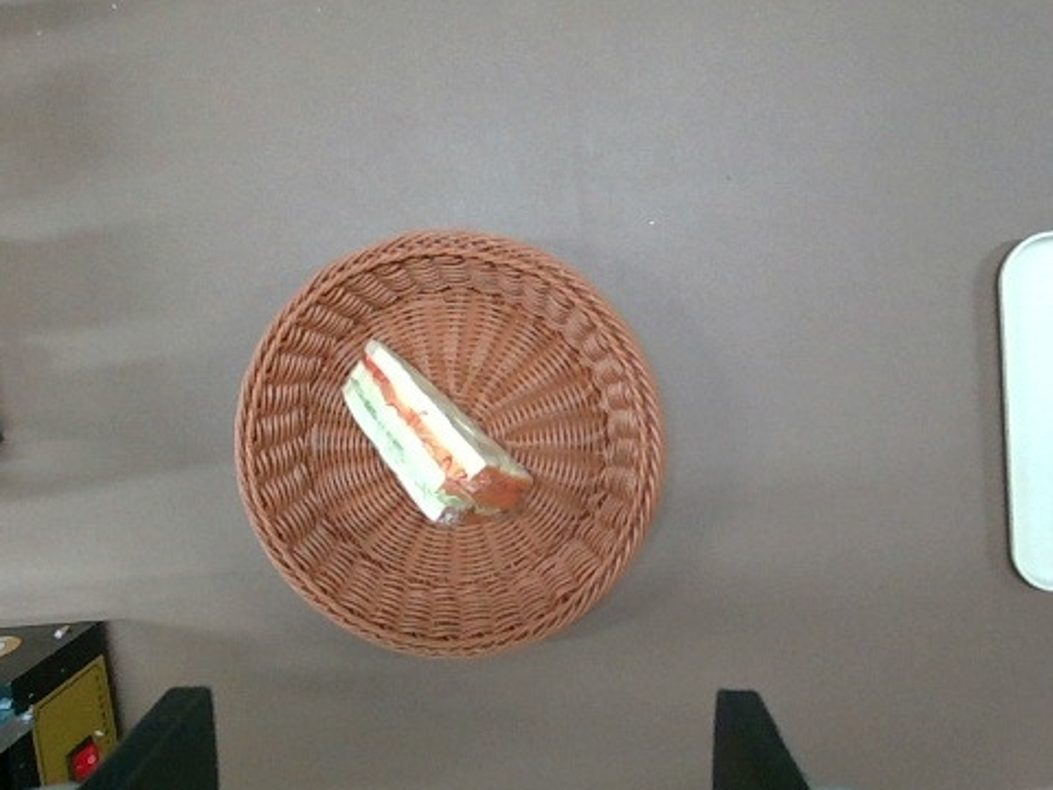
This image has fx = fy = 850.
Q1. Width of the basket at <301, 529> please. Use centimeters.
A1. Probably around 29.2 centimeters.

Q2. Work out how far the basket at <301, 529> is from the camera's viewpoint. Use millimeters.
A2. Depth: 612 millimeters.

